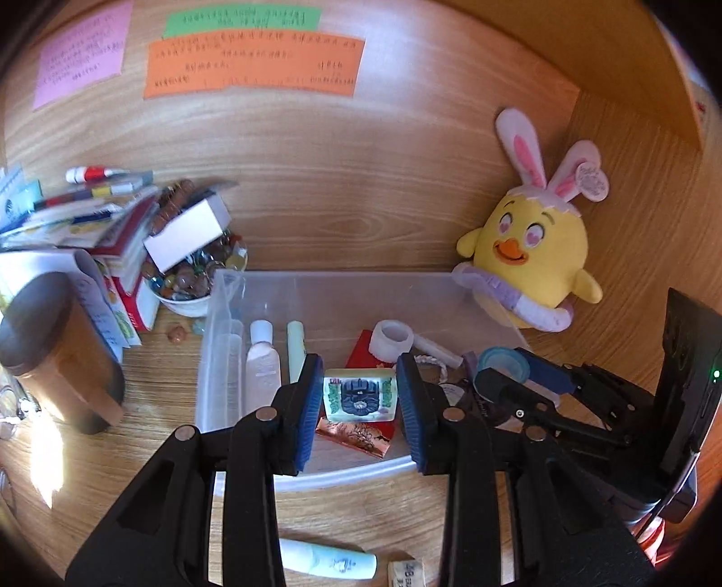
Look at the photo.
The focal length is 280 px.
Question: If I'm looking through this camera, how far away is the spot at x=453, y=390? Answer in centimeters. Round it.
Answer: 20 centimeters

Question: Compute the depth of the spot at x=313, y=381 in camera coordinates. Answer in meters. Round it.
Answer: 0.10 meters

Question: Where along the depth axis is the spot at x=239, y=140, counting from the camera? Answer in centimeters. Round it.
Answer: 22 centimeters

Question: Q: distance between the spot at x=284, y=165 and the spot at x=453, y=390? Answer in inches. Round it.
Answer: 10 inches

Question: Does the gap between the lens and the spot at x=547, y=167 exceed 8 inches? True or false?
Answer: true

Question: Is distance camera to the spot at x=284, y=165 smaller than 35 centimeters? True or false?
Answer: true

